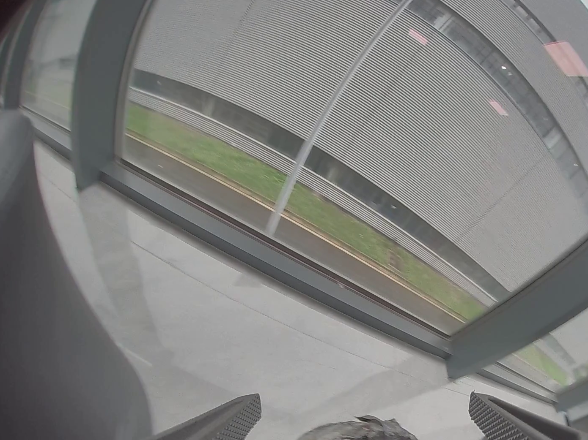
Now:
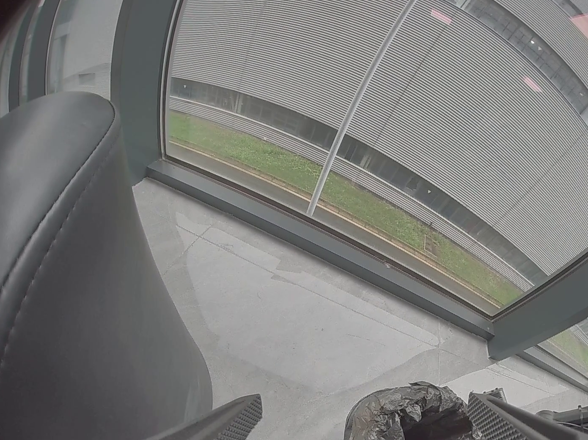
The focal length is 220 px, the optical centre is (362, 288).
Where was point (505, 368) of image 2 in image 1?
[463, 385]
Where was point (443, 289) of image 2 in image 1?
[399, 308]
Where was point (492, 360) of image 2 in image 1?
[450, 379]
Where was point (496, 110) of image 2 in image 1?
[458, 130]
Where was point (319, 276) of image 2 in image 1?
[270, 296]
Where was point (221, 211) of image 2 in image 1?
[171, 222]
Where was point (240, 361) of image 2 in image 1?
[183, 387]
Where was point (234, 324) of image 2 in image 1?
[176, 347]
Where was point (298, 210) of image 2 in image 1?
[252, 227]
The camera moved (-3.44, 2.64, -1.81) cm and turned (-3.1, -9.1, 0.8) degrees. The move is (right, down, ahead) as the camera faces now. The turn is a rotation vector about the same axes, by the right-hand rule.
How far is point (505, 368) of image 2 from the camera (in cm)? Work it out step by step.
In image 1: (463, 385)
Lens distortion: too large to triangulate
Depth by eye ≈ 77.5 cm
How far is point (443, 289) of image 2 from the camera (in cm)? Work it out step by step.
In image 1: (399, 308)
Lens distortion: small
With the camera's turn undone = (399, 308) rotated by (3.1, 9.1, -0.8) degrees = (436, 296)
Shift in x = 436 - 443 = -7 px, too small to triangulate
Depth by eye ≈ 75.5 cm
